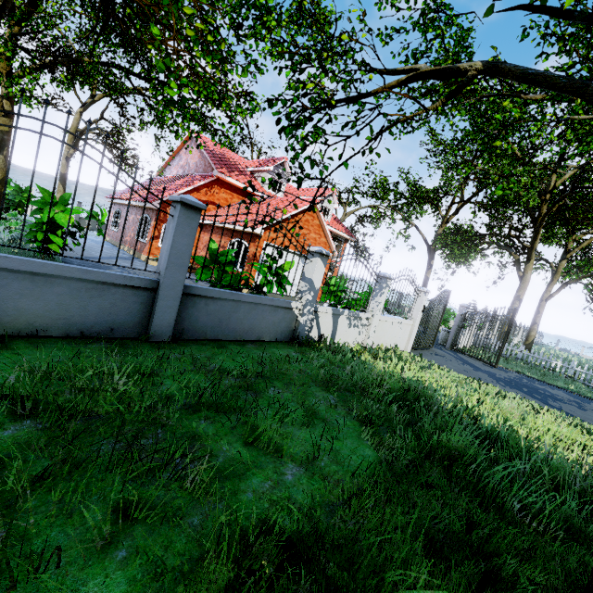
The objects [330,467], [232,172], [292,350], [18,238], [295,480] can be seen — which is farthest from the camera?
[232,172]

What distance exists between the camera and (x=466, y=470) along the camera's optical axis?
9.77 feet

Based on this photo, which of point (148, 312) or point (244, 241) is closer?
point (148, 312)

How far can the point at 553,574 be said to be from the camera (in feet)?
6.64

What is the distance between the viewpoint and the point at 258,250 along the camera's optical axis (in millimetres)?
15102

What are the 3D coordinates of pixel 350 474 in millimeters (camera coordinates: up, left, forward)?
(-1648, -501, 2740)

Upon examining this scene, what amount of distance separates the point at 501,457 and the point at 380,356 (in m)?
4.08

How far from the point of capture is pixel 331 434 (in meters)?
3.36

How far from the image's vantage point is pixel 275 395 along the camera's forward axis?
3.95 m

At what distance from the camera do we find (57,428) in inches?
90.8

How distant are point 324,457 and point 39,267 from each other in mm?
3949

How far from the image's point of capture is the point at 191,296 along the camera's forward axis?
16.5 feet

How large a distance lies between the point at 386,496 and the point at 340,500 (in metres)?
0.37

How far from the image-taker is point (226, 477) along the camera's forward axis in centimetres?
229

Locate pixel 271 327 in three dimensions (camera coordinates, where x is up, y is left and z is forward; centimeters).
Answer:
(-68, 54, 653)

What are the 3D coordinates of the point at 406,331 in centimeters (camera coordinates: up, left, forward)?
(-135, -427, 1154)

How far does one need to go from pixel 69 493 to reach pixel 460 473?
344cm

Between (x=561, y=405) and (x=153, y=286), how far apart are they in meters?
12.7

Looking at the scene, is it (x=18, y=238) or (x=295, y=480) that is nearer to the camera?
(x=295, y=480)

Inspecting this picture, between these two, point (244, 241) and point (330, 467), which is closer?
point (330, 467)

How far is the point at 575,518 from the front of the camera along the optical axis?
9.21 ft

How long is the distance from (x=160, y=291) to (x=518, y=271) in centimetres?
2471

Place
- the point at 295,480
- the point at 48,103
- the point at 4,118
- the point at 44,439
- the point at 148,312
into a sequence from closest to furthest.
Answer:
the point at 44,439
the point at 295,480
the point at 48,103
the point at 148,312
the point at 4,118
